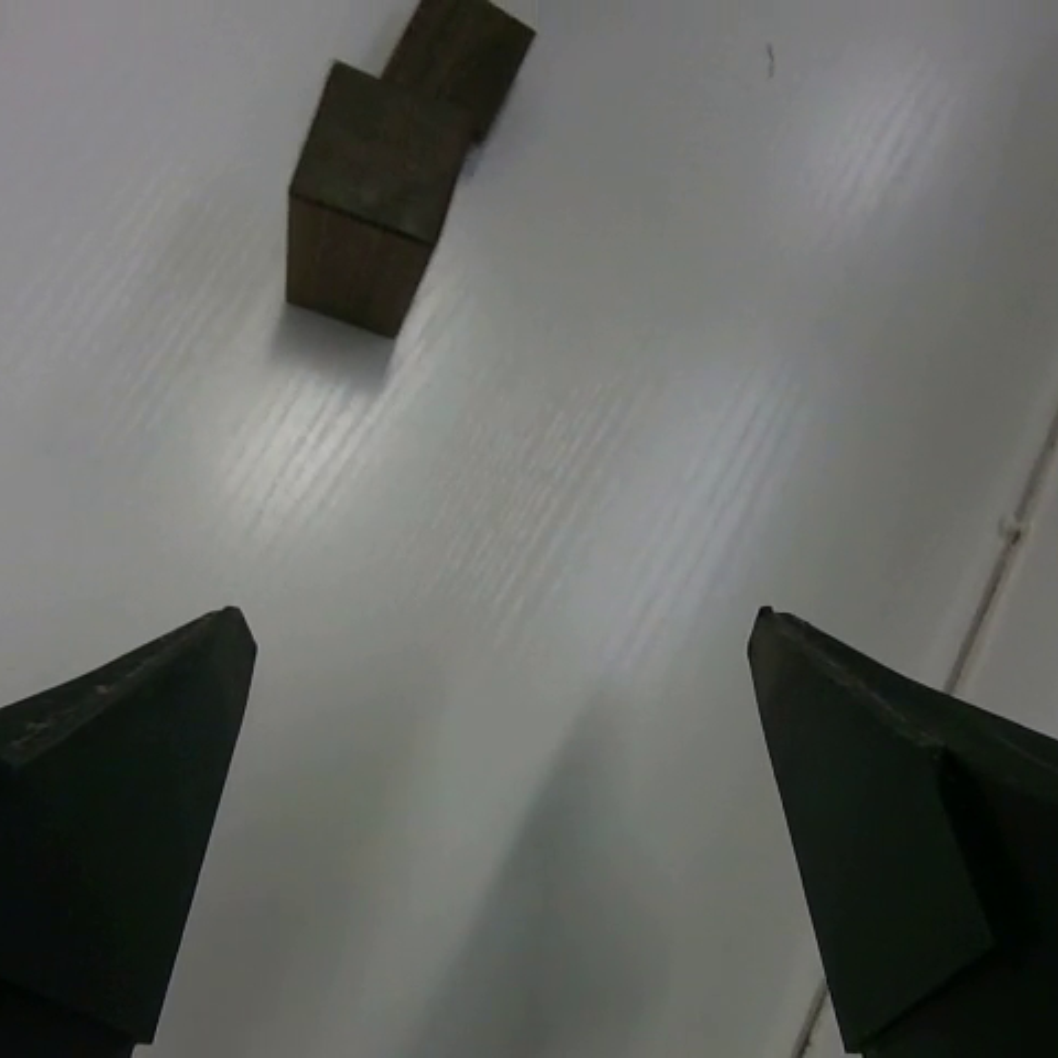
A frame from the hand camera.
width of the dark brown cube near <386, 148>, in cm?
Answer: around 2.9 cm
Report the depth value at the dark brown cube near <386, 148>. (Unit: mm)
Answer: around 166 mm
